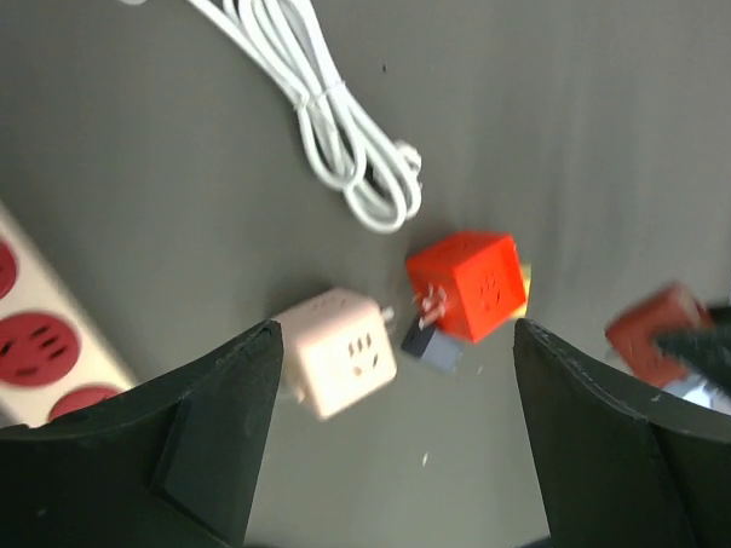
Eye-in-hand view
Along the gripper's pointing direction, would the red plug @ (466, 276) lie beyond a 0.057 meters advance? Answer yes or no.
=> yes
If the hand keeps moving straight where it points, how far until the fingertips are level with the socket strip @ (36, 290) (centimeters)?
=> 5 centimeters ahead.
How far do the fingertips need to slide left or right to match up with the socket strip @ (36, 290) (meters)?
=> 0.17 meters to the left.
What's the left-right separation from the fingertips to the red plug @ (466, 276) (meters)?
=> About 0.05 meters to the right.
